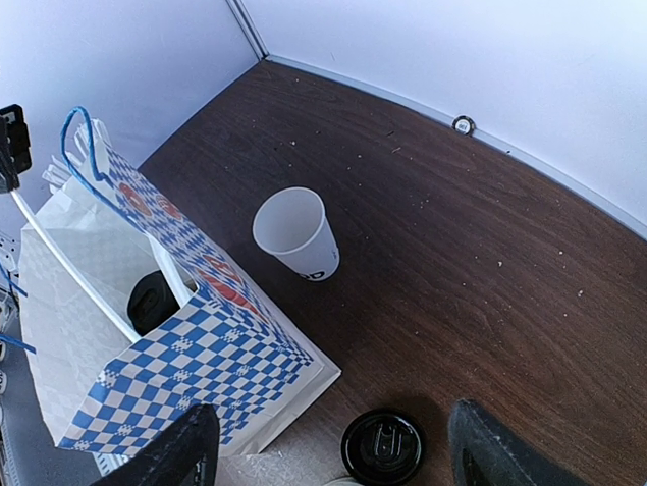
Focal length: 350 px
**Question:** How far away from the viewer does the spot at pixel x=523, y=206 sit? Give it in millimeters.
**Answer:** Roughly 416 mm from the viewpoint.

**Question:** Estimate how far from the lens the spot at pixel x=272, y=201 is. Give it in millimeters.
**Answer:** 411 mm, roughly.

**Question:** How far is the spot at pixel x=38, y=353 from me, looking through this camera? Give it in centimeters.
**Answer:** The spot at pixel x=38, y=353 sits about 20.1 cm away.

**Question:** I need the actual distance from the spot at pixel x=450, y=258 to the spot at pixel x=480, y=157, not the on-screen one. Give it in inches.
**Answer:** They're about 6.9 in apart.

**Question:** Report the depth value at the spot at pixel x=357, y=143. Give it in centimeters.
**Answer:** Roughly 56.6 cm from the viewpoint.

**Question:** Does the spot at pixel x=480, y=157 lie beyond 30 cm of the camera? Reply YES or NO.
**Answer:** YES

